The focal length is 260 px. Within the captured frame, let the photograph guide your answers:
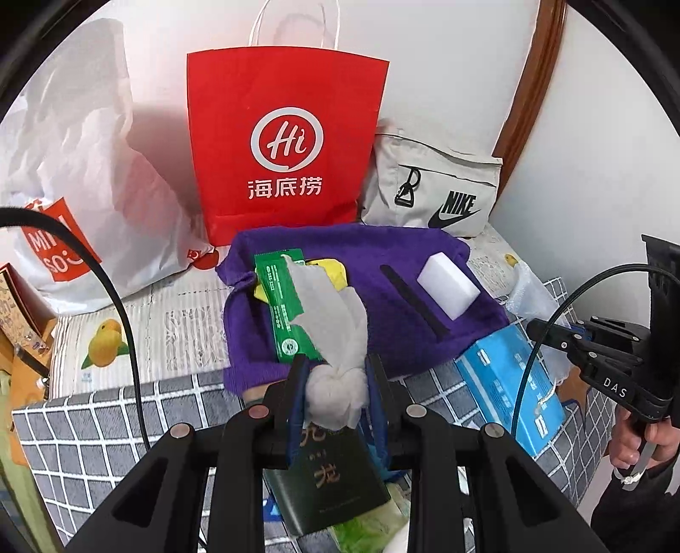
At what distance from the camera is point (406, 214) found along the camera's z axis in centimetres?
39.2

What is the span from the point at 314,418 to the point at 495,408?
0.244m

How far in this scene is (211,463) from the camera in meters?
0.065

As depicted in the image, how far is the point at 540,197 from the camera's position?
51.2 centimetres

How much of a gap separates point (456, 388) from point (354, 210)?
28.7 centimetres

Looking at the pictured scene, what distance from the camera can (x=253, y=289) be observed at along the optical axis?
27.5 centimetres

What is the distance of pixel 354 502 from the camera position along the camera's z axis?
14.2 centimetres

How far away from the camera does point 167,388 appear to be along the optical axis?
0.203 metres

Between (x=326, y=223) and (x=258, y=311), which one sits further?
(x=326, y=223)

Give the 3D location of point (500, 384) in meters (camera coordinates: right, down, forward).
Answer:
(0.178, 0.096, 0.230)

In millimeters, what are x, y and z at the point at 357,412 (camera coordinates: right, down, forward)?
(9, 50, 104)

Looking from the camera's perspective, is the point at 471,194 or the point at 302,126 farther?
the point at 471,194

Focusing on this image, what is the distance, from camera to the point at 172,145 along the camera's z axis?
0.303 metres

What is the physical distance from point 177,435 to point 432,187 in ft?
1.428

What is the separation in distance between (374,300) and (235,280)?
17.1 centimetres

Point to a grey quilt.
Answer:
(106, 417)

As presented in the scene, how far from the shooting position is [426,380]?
0.279 metres

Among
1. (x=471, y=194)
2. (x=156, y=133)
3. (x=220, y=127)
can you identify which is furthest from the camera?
(x=471, y=194)
